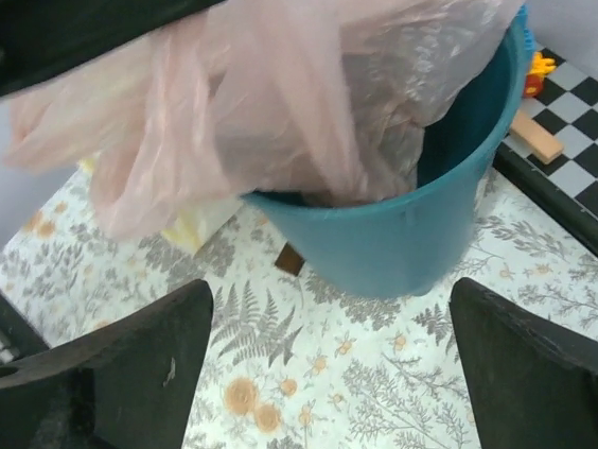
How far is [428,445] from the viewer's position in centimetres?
45.0

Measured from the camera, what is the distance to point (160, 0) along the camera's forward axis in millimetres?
151

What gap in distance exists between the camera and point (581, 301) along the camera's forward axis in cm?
46.6

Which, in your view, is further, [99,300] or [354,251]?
[99,300]

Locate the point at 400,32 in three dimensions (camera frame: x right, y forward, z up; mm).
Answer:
(68, 303, 128)

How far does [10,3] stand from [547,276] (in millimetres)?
516

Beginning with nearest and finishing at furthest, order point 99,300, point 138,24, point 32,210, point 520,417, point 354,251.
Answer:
point 520,417
point 138,24
point 354,251
point 99,300
point 32,210

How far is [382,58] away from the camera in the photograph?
0.322 metres

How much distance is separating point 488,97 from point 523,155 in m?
0.208

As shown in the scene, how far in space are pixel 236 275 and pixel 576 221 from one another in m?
0.406

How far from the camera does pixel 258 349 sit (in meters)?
0.547

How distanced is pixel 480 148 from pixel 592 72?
0.438m

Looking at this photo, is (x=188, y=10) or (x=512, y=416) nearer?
(x=512, y=416)

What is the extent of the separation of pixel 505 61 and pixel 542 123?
0.259m

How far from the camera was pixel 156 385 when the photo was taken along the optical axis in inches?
4.11

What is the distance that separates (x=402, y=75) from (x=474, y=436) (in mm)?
353

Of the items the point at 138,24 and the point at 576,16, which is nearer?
the point at 138,24

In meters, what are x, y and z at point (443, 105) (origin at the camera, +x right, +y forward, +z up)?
(0.110, 0.341, 0.090)

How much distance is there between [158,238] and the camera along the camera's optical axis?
66.1 cm

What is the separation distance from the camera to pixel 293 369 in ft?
1.720

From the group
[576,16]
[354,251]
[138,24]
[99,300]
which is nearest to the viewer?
[138,24]

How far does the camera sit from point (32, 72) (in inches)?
5.82

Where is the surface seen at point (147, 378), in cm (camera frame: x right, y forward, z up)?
(-3.2, 10.0, -3.3)
